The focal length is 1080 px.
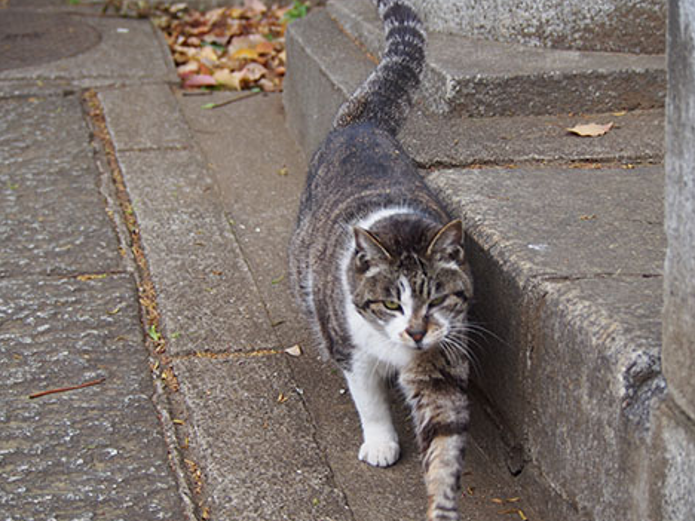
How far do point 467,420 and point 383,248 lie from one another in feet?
1.63

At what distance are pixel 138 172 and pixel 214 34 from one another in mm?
2342

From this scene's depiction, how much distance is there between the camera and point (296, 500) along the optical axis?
8.95ft

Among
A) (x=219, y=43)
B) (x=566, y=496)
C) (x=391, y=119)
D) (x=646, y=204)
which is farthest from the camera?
(x=219, y=43)

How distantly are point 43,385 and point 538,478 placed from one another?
4.82ft

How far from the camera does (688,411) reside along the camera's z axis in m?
1.99

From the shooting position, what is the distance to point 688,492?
197 centimetres

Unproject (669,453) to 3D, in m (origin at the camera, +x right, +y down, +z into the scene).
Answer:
(0.61, 0.37, 2.03)

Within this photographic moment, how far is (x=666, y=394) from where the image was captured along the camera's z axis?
2.08m

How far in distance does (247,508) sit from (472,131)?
69.6 inches

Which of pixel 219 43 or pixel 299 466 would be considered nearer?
pixel 299 466

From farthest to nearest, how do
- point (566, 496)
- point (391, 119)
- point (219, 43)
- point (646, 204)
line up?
point (219, 43) → point (391, 119) → point (646, 204) → point (566, 496)

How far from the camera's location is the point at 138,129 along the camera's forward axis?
5214 millimetres

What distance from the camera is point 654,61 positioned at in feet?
13.4

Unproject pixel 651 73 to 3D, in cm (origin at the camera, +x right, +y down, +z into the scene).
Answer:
(113, -70, 400)

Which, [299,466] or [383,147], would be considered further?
[383,147]

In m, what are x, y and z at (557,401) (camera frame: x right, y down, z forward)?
(0.49, 0.33, 2.52)

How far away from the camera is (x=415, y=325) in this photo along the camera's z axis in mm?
2741

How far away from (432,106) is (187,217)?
1.08 m

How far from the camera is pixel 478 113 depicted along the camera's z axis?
403 cm

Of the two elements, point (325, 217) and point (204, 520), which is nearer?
point (204, 520)

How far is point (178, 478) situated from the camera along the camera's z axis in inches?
110

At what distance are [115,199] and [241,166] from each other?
68 cm
